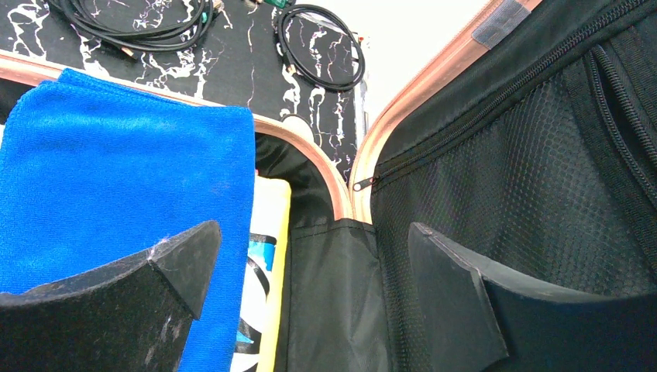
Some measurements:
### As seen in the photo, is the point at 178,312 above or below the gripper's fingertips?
In the photo, the point at 178,312 is below the gripper's fingertips.

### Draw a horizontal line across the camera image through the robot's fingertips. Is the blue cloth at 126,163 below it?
No.

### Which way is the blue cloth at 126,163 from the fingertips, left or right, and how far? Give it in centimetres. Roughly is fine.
13 cm to the left, roughly.

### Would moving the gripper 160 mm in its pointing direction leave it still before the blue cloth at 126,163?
no

